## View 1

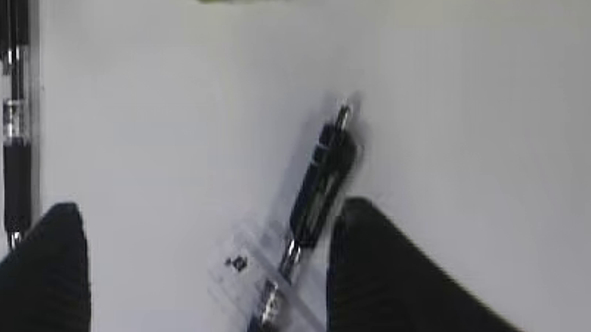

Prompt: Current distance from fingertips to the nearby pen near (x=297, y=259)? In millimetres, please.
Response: 183 millimetres.

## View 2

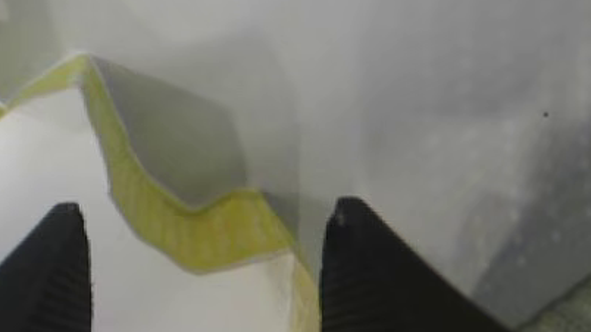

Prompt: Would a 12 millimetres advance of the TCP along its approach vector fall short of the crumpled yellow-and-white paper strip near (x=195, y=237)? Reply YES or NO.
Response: YES.

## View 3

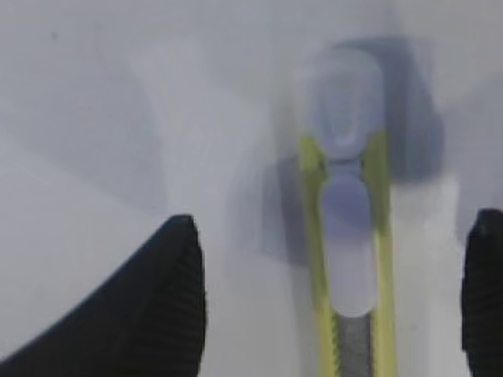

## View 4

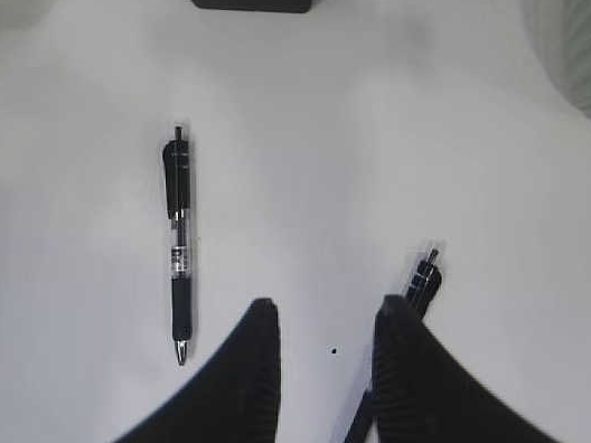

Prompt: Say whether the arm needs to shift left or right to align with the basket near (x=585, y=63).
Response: Right.

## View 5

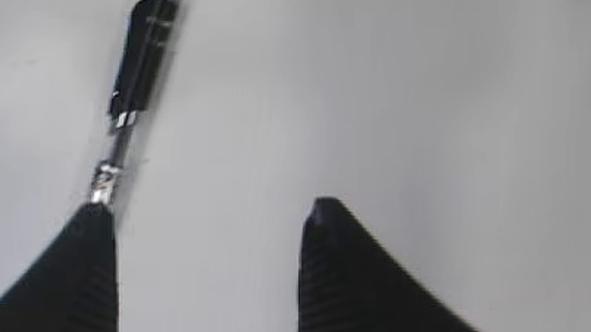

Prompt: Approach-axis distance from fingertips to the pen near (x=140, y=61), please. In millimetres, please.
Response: 141 millimetres.

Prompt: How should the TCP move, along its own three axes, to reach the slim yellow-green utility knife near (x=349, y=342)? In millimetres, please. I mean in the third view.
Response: 4 millimetres to the right, 25 millimetres down and 0 millimetres back.

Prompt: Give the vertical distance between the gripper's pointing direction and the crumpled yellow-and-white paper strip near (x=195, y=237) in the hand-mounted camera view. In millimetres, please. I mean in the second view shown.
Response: 22 millimetres down.

